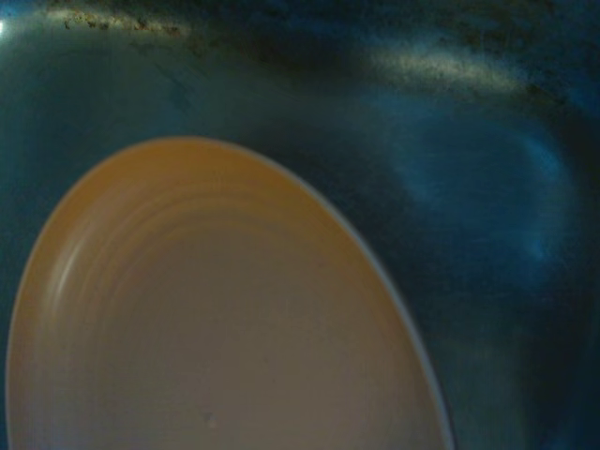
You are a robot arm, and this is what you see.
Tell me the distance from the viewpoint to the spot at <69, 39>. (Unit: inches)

About 10.6in.

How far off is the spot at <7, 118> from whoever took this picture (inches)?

About 11.0in.

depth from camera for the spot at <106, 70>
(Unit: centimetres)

About 26.6cm.

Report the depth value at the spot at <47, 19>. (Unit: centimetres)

About 27.0cm.

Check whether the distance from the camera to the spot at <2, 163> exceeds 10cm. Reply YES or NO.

YES.

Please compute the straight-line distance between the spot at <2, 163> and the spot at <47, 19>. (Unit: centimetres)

About 7.5cm.

